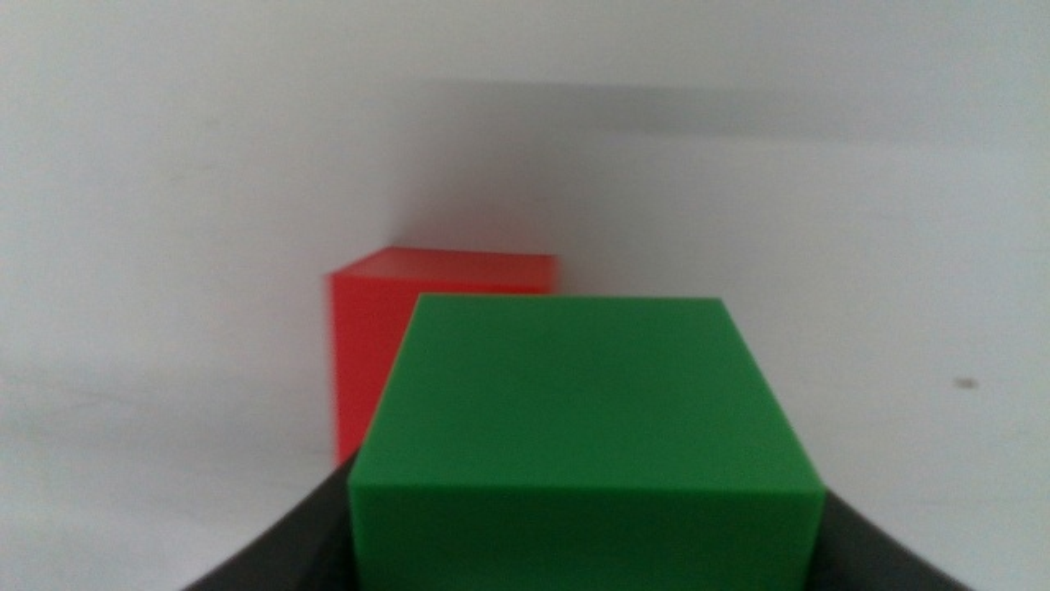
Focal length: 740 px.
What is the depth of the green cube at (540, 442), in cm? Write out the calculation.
Actual size ≈ 5.1 cm
Edges: (365, 442), (798, 442)
Size in pixels = 798 − 365 = 433 px
Depth = focal length × actual size ÷ size in pixels = 740 × 5.1 ÷ 433 = 8.7 cm
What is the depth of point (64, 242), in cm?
21.6
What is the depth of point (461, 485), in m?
0.077
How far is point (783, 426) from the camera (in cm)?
9.2
